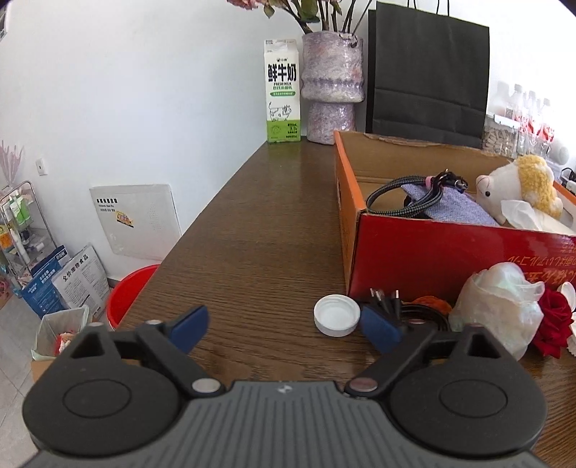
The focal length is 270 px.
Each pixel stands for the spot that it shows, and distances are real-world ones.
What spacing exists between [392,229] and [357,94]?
0.441 m

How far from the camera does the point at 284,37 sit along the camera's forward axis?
0.500 metres

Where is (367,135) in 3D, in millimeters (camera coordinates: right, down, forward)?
(107, -138, 322)

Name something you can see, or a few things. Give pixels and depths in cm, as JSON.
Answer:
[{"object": "vase", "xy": [331, 79], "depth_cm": 44.3}, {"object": "milk carton", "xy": [282, 90], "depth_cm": 49.7}, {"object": "red cardboard box", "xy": [432, 259], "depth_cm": 15.0}, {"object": "small white cap", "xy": [336, 320], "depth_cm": 16.3}, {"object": "red bucket", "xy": [129, 288], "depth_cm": 86.4}]

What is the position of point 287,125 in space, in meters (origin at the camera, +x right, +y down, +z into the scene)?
(0.003, -0.247, 0.540)

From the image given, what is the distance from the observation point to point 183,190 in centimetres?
79.4

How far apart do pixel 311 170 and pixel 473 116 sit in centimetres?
38.4

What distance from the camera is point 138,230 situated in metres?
0.924

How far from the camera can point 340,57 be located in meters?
0.417

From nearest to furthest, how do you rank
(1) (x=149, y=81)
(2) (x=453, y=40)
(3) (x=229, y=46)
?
(2) (x=453, y=40), (3) (x=229, y=46), (1) (x=149, y=81)

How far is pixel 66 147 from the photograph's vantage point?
76.1 cm

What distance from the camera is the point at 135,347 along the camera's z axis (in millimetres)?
80

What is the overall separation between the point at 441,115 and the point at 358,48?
21.6cm

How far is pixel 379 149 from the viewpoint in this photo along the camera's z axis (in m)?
0.331

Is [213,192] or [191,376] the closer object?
[191,376]

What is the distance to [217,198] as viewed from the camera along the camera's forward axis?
33.2cm

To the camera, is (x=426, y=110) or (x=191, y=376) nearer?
(x=191, y=376)

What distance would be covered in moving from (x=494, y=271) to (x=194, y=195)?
0.805 metres
